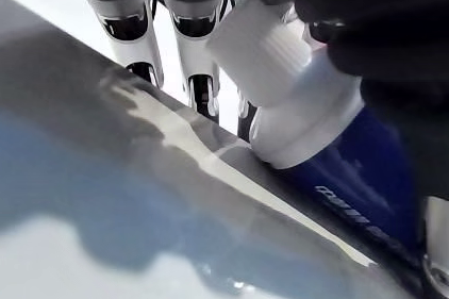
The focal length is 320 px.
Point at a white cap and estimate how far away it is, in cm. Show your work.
Location: (264, 56)
Edge pixels: (233, 80), (285, 25)
Size in pixels = √((285 - 233)² + (80 - 25)²) = 76 px
Physical size ≈ 2.3 cm
Depth = focal length × physical size / size in pixels = 320 × 2.3 / 76 = 9.7 cm
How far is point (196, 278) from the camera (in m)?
0.082
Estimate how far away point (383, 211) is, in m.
0.145
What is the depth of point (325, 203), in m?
0.117
